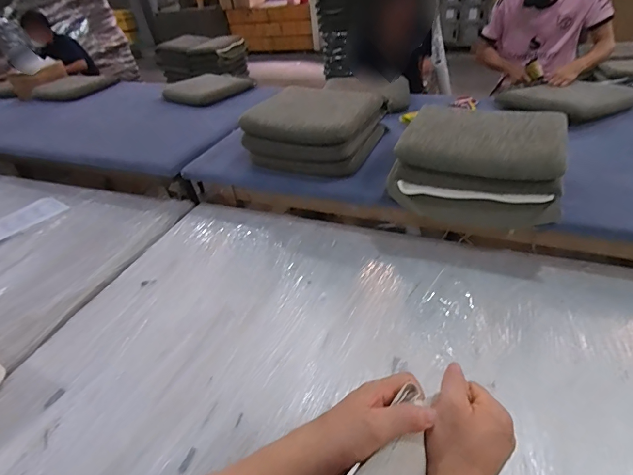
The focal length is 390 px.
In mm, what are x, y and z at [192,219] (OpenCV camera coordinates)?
(-478, -68, 1493)

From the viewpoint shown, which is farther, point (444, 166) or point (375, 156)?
point (375, 156)

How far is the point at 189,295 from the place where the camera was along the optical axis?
46.53 inches

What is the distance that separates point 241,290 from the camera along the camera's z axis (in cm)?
115.8

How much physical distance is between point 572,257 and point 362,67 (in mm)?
1649

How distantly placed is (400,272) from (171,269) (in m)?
0.729

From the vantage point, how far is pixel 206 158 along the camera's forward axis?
5.484 ft

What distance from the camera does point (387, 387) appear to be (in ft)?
1.341

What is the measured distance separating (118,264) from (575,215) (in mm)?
1435

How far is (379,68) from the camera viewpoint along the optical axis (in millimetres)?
2305

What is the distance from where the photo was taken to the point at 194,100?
228.7 centimetres

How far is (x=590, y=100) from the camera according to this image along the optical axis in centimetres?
154.2

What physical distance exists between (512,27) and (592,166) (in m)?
0.907

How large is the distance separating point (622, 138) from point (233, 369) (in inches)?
60.52

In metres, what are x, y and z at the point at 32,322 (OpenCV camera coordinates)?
(-0.815, 0.244, 1.110)

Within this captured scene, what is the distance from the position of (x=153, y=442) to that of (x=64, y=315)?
21.43 inches

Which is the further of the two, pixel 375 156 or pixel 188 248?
pixel 375 156

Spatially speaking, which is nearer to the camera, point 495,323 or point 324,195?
point 495,323

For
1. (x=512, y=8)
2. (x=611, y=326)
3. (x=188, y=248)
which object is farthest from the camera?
(x=512, y=8)

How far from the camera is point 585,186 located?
121.6 centimetres

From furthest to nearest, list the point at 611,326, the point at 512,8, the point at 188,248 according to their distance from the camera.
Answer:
1. the point at 512,8
2. the point at 188,248
3. the point at 611,326

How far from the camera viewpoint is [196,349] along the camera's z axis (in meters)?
1.012

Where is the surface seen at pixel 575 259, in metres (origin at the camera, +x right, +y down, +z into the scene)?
(0.735, 0.063, 1.098)
